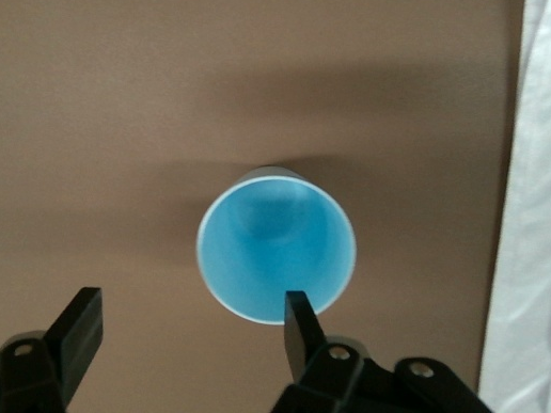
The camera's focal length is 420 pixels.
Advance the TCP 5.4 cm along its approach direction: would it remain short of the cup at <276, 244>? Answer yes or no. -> yes
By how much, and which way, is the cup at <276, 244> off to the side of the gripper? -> right 4.9 cm
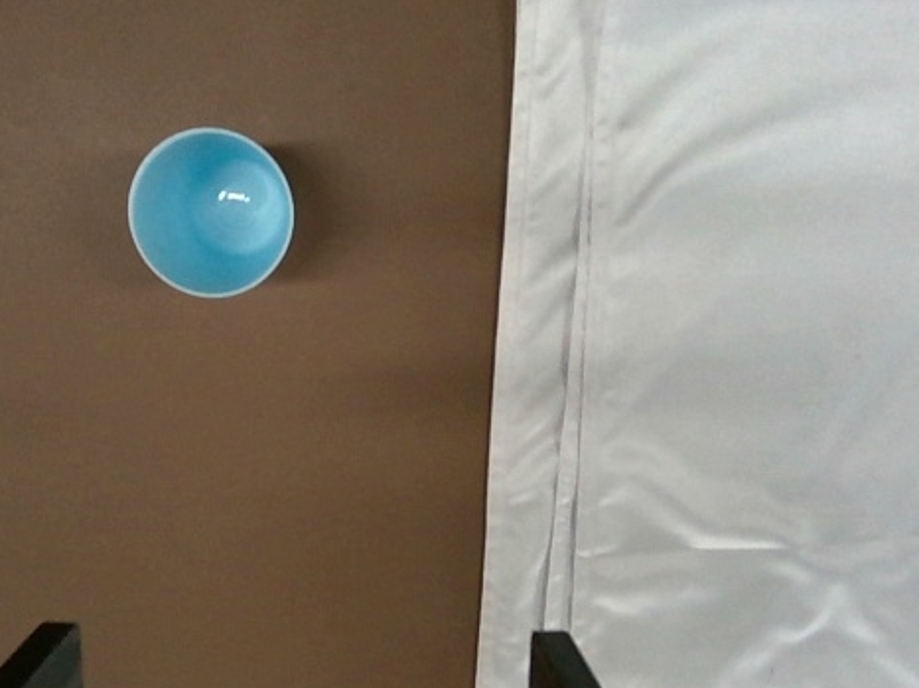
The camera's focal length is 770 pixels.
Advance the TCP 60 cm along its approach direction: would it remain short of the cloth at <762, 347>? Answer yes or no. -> no
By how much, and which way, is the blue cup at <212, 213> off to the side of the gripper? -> left 7.1 cm
